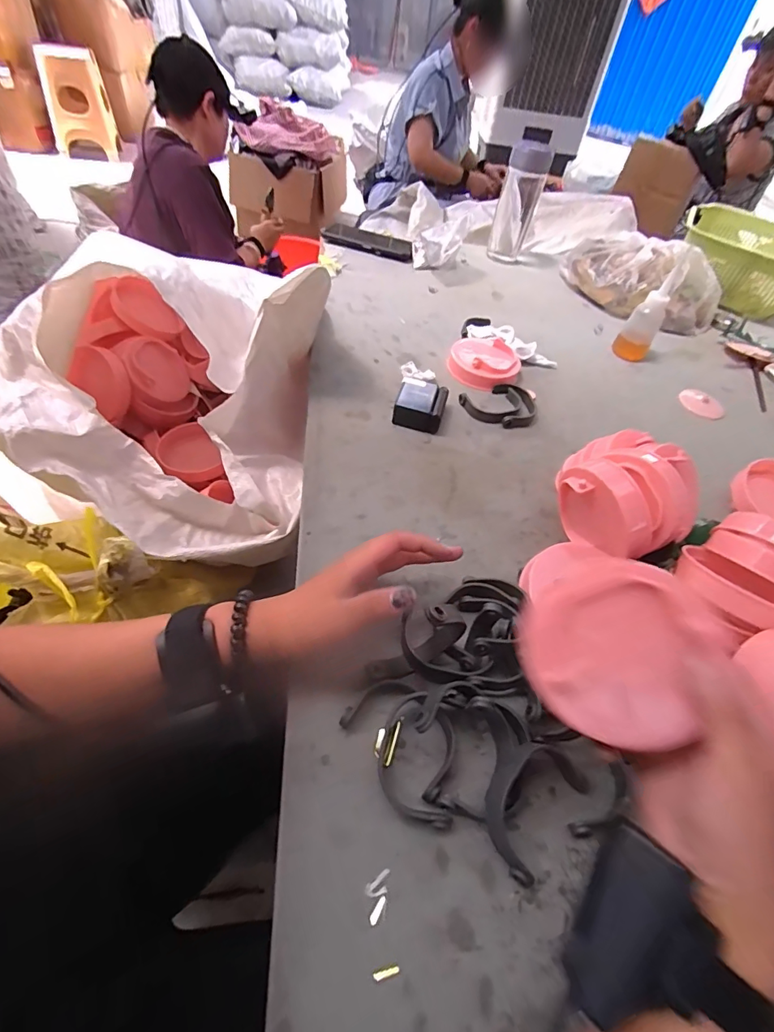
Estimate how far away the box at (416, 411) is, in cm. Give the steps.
Edge pixels: (428, 382), (415, 431)
True span ≈ 5.9 cm
Span in pixels = sqrt((428 - 415)^2 + (431 - 382)^2) = 51 px
Focal length ≈ 460 px
Distance from the camera = focal length * true span / span in pixels = 460 * 5.9 / 51 = 53.2 cm
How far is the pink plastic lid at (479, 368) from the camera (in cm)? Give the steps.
Edge pixels: (446, 364), (521, 364)
True span ≈ 10.0 cm
Span in pixels = 521 - 446 = 75 px
Distance from the camera = focal length * true span / span in pixels = 460 * 10.0 / 75 = 61.3 cm
